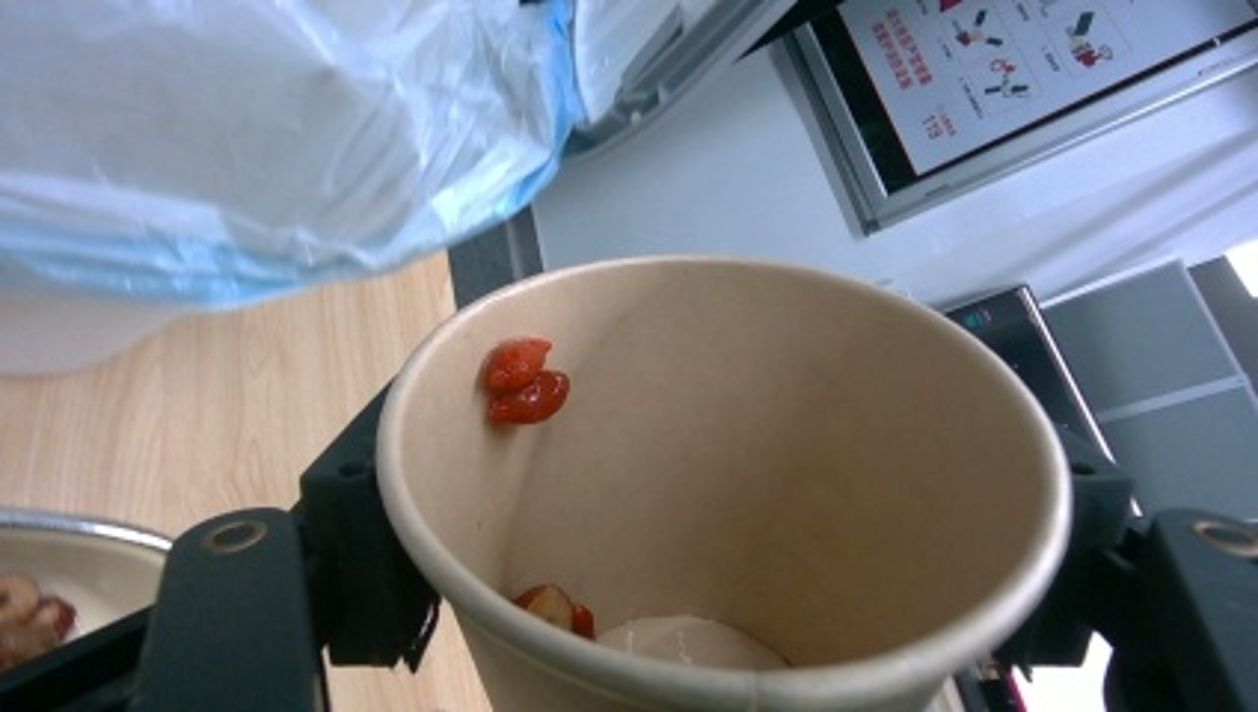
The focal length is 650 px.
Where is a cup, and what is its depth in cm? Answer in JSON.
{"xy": [784, 490], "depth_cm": 12.3}
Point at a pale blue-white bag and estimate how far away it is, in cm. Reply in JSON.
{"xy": [259, 146], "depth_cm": 16.2}
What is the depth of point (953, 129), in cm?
134.5
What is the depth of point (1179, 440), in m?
1.655
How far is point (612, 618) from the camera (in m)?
0.144
